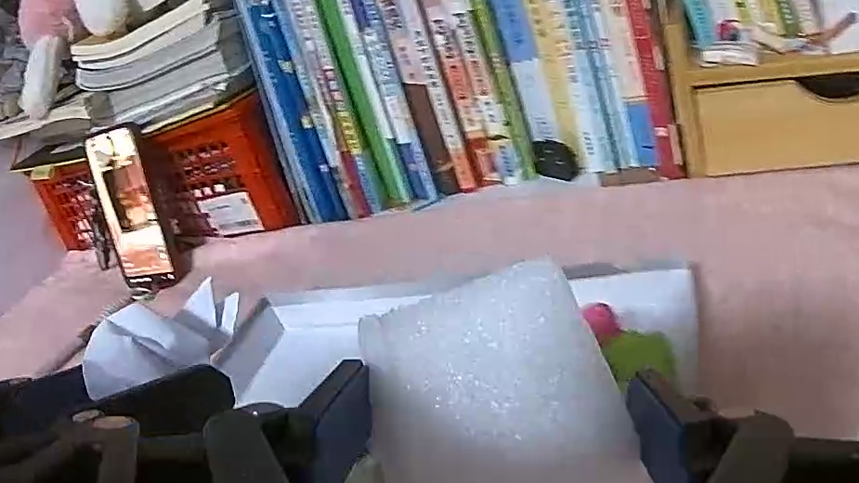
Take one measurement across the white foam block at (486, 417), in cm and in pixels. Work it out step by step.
Actual size ≈ 5.0 cm
Edges: (377, 458), (609, 372)
Size in pixels = √((609 − 377)² + (458 − 372)²) = 247 px
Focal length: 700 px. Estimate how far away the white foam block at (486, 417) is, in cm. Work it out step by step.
Distance = focal length × actual size / size in pixels = 700 × 5.0 / 247 = 14.2 cm
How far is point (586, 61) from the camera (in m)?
0.55
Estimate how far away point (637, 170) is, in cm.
58.1
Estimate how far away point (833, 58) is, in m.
0.46
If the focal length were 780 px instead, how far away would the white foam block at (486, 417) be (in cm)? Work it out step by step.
Distance = focal length × actual size / size in pixels = 780 × 5.0 / 247 = 15.8 cm
